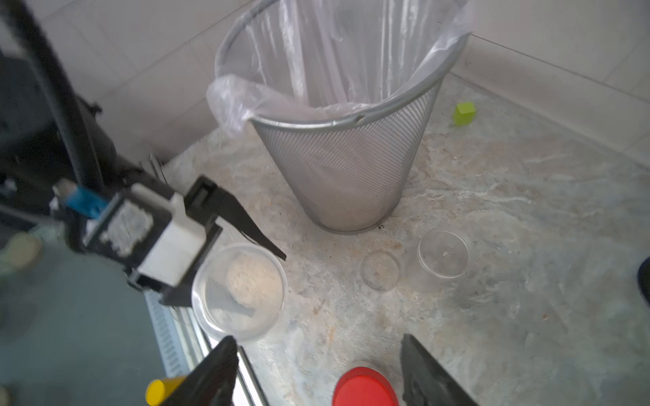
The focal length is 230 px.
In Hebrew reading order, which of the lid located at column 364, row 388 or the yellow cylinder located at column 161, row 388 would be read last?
the yellow cylinder
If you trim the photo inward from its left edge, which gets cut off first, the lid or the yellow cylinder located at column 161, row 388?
the yellow cylinder
